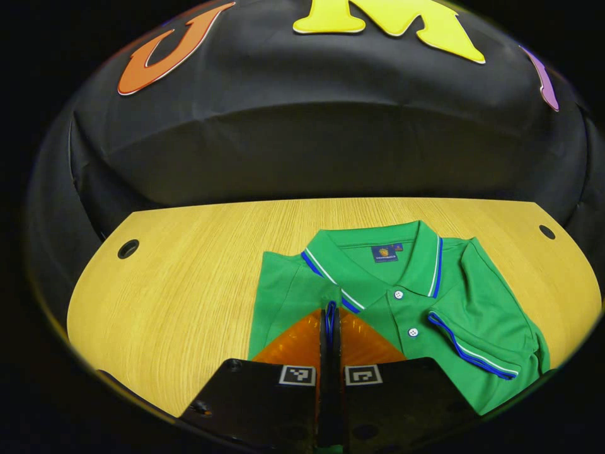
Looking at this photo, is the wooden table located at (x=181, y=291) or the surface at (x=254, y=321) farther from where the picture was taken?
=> the wooden table located at (x=181, y=291)
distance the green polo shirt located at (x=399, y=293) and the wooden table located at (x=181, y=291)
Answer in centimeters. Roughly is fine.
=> about 23 centimeters
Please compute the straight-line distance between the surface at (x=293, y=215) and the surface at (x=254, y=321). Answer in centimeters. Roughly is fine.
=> about 19 centimeters
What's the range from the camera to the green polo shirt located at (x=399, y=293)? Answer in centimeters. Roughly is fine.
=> about 16 centimeters
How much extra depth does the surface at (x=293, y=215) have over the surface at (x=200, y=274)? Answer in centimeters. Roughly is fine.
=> about 9 centimeters
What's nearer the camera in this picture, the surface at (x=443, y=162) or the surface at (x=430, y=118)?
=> the surface at (x=430, y=118)
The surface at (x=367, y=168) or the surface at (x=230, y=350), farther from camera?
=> the surface at (x=367, y=168)
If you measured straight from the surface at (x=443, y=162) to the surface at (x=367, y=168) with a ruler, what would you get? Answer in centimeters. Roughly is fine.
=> about 14 centimeters
